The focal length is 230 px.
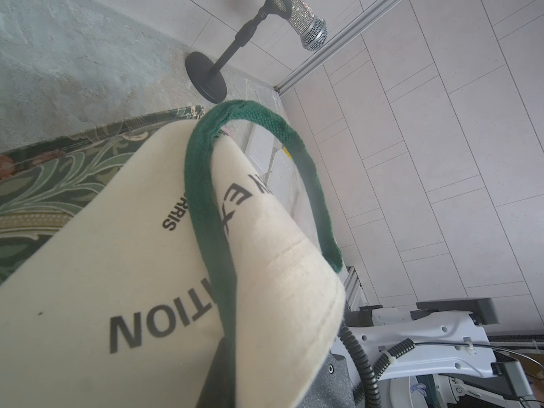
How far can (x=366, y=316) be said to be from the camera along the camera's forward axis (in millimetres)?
300

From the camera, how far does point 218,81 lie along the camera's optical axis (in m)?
0.56

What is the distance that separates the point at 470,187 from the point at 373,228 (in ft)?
0.95

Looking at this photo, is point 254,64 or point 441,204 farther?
point 441,204

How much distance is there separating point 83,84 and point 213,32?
35.9 cm

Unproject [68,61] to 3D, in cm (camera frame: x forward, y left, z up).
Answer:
(28.1, 27.6, 18.1)

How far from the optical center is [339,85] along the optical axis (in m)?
0.87

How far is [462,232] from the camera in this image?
0.80 metres

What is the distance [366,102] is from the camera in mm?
842

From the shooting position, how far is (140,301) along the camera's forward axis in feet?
0.36

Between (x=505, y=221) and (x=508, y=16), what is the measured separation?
19.58 inches

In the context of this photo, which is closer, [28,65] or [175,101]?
[28,65]

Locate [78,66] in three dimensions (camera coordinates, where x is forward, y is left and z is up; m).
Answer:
(0.291, 0.269, 0.180)

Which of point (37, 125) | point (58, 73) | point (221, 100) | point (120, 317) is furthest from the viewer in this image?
point (221, 100)

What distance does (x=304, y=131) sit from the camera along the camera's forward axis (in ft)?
3.16

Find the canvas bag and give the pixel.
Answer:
(101, 264)

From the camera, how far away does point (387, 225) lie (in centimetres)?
89.7

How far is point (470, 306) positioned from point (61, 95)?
0.56 m
